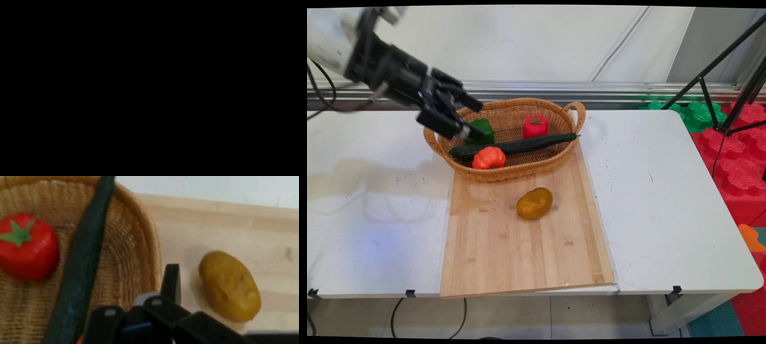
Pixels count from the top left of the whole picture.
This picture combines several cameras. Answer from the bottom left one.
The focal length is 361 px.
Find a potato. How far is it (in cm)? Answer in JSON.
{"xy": [229, 285], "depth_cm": 40.6}
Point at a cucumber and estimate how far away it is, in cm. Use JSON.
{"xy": [80, 265], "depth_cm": 39.1}
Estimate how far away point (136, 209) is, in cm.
44.2
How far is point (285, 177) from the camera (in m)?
0.610
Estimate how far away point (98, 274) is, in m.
0.453
